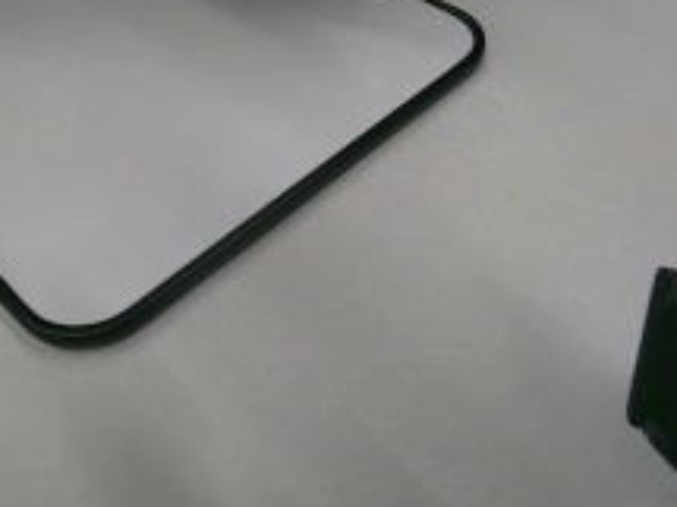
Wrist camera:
Between the point at (467,398) and the point at (659,181), the one more in the foreground is the point at (467,398).
Looking through the camera, the point at (647,278) is about one hundred seventy millimetres away.
From the viewpoint of this photo, the point at (470,483) is one hundred thirty-nine millimetres away.
Between the point at (316,190) and the point at (64,33), the distance is one hundred seven millimetres.
Relative to the camera, the point at (64,33) sits at a depth of two hundred fourteen millimetres.
The point at (316,190) lies at roughly one hundred eighty-one millimetres from the camera.
Seen from the camera, the point at (203,385) lies at a depth of one hundred forty-seven millimetres.
